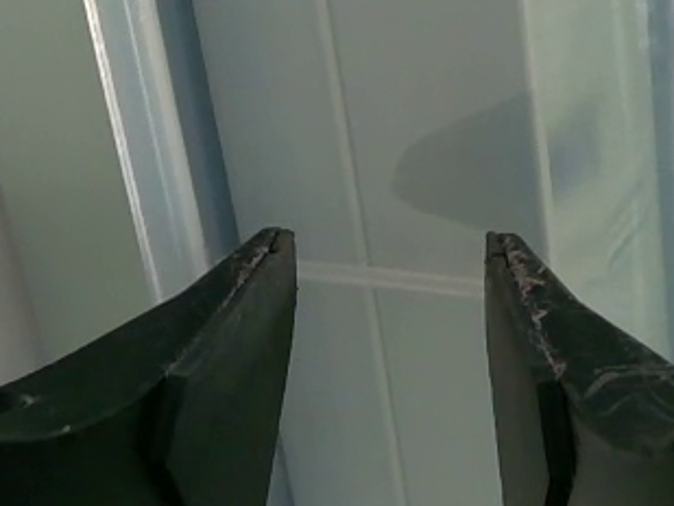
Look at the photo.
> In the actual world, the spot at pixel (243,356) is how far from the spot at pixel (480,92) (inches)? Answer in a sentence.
Between the spot at pixel (243,356) and the spot at pixel (480,92), the distance is 2.6 in.
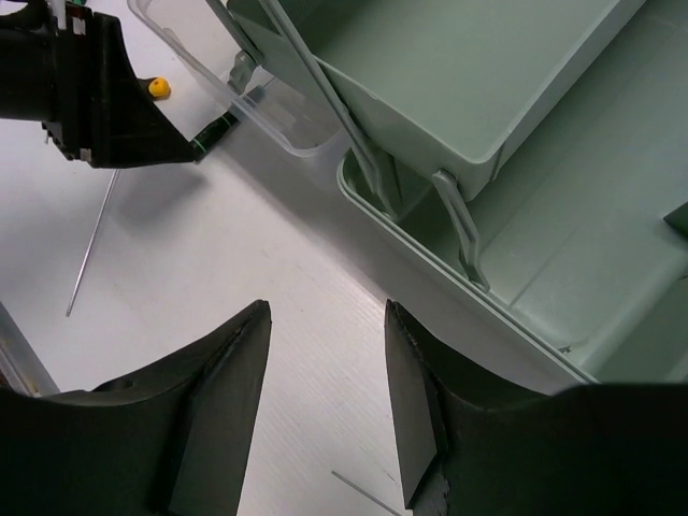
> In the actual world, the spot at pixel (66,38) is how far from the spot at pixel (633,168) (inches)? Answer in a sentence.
Between the spot at pixel (66,38) and the spot at pixel (633,168), the distance is 16.3 in.
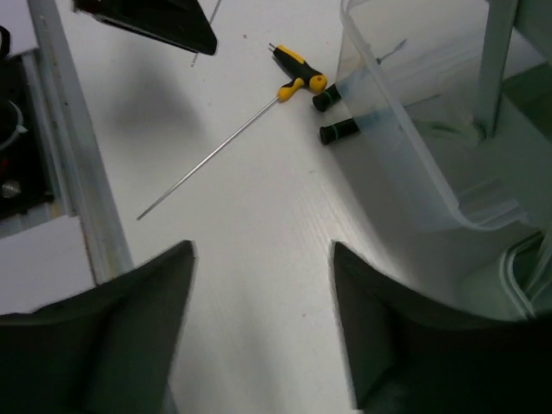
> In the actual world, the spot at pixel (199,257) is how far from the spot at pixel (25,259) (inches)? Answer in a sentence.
Between the spot at pixel (199,257) and the spot at pixel (25,259), the distance is 6.9 in.
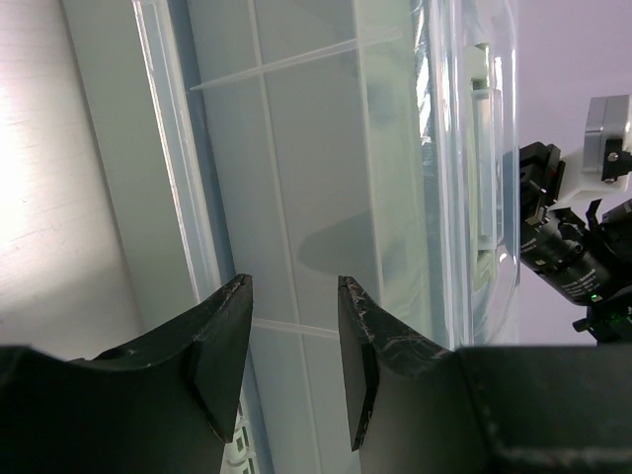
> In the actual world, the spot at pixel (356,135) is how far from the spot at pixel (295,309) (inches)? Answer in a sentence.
Between the spot at pixel (356,135) and the spot at pixel (295,309), the distance is 3.1 in.
